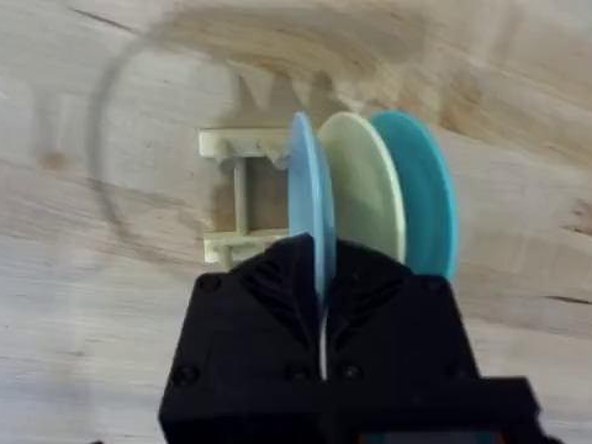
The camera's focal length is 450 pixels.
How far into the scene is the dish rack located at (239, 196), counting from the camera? approximately 287 millimetres
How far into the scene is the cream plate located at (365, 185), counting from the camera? approximately 217 millimetres
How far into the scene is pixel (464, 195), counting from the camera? approximately 327 millimetres
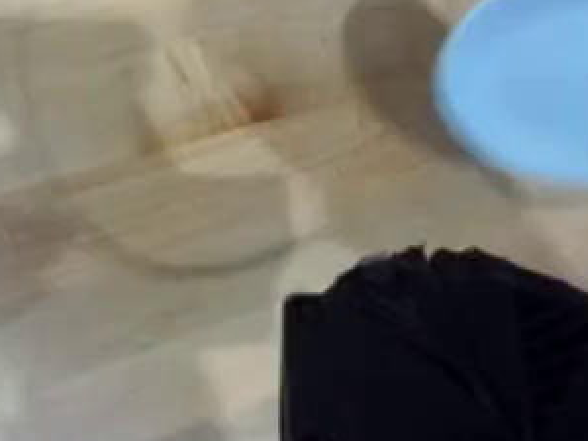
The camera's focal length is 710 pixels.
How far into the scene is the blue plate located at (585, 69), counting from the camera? approximately 283 millimetres
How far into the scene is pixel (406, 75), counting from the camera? approximately 383 millimetres
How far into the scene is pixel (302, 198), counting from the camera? approximately 366 millimetres
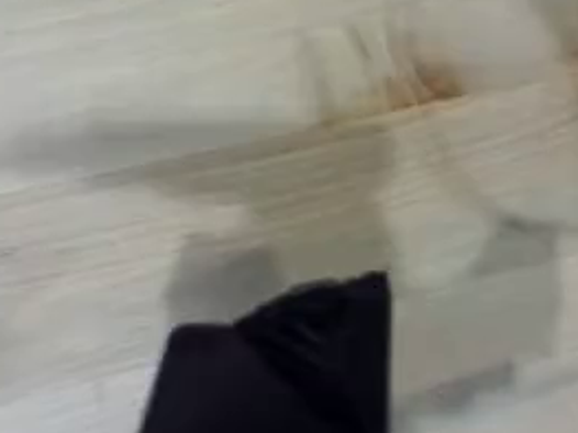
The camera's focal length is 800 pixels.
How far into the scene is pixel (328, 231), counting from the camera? approximately 389 millimetres
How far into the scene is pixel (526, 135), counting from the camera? approximately 397 millimetres
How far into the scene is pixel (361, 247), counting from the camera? approximately 390 millimetres
